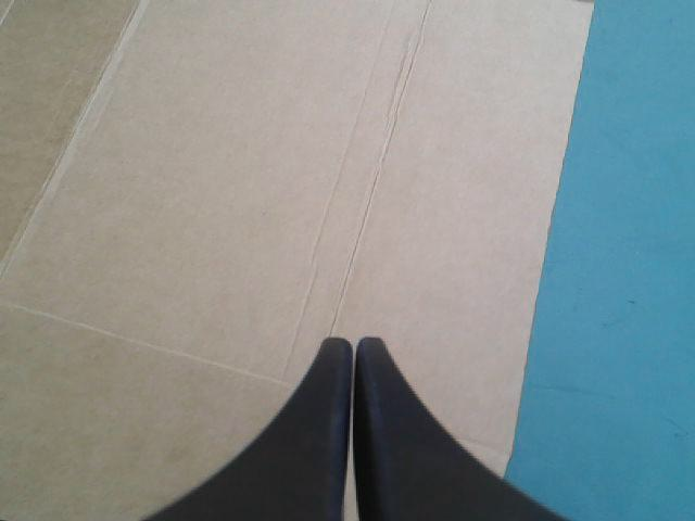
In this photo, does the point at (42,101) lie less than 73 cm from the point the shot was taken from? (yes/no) yes
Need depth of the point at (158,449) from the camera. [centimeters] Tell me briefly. The point at (158,449) sits 27 cm from the camera.
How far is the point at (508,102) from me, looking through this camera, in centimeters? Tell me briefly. The depth of the point at (508,102) is 32 cm.
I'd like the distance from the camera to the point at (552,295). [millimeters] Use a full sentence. From where the picture was taken, the point at (552,295) is about 278 mm away.
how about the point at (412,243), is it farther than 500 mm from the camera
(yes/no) no
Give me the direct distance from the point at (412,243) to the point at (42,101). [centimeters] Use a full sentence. A straight line from the point at (412,243) to the point at (42,101) would be 25 cm long.
